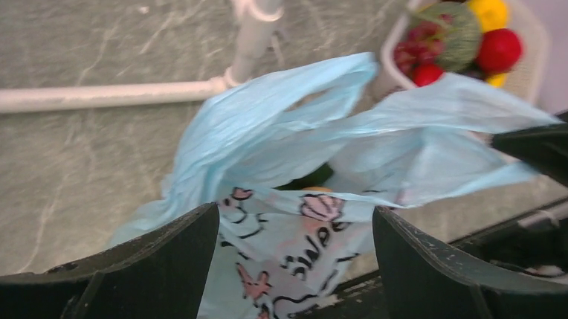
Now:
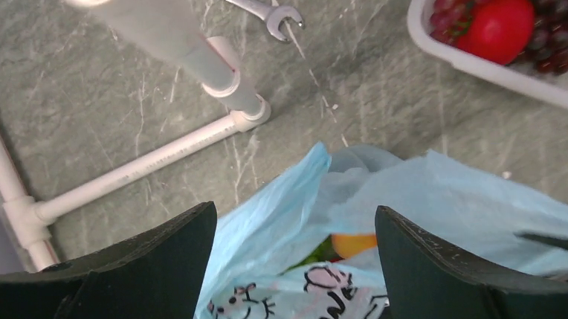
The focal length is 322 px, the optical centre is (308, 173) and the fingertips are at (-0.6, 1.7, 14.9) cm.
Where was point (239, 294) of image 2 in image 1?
[235, 199]
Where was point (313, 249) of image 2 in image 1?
[312, 170]
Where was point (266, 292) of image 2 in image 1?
[260, 207]
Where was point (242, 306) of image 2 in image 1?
[237, 211]
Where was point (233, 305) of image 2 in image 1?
[228, 207]
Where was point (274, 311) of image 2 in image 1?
[266, 227]
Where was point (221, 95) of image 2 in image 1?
[264, 18]
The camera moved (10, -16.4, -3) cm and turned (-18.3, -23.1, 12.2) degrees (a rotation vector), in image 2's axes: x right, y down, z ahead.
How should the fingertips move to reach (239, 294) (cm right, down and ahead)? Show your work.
Same point in image 1: (235, 199)
Lens distortion: small
Corrected for the turn = (235, 199) rotated by (18.3, 23.1, -12.2) degrees = (363, 95)
Shift in y = 95 - 294 = -199 px
Pixels from centre = 95 - 173 = -78 px
Depth = (focal length * move down - pixels from centre * move ahead) / shift = (322 * (-16.4) - (-78) * (-3)) / (-199) = (-5280.8 - 234) / (-199) = -5514.8 / (-199) = 27.7 cm
Right of the camera = (x - centre x) * depth / focal length = (239 - 308) * 27.7 / 322 = -5.9 cm
Down from the camera = (y - centre y) * depth / focal length = (294 - 173) * 27.7 / 322 = 10.4 cm
Offset = (right, down, depth) - fingertips = (-5.9, 10.4, 27.7) - (-0.6, 1.7, 14.9) = (-5.3, 8.7, 12.8) cm
Would the fingertips close on that exact spot? no
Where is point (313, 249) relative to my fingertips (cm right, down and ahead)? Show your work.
Same point in image 1: (312, 170)
Lens distortion: small
Corrected for the turn = (312, 170) rotated by (18.3, 23.1, -12.2) degrees = (442, 40)
Shift in y = 40 - 249 = -209 px
Pixels from centre = 40 - 173 = -133 px
Depth = (focal length * move down - pixels from centre * move ahead) / shift = (322 * (-16.4) - (-133) * (-3)) / (-209) = (-5280.8 - 399) / (-209) = -5679.8 / (-209) = 27.2 cm
Right of the camera = (x - centre x) * depth / focal length = (313 - 308) * 27.2 / 322 = 0.4 cm
Down from the camera = (y - centre y) * depth / focal length = (249 - 173) * 27.2 / 322 = 6.4 cm
Offset = (right, down, depth) - fingertips = (0.4, 6.4, 27.2) - (-0.6, 1.7, 14.9) = (1.0, 4.7, 12.3) cm
Would the fingertips close on that exact spot? no
